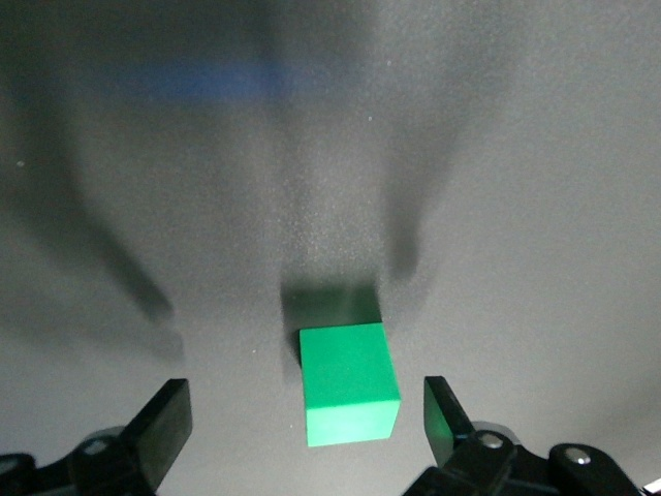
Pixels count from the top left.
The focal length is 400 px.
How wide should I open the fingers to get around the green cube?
0.03 m
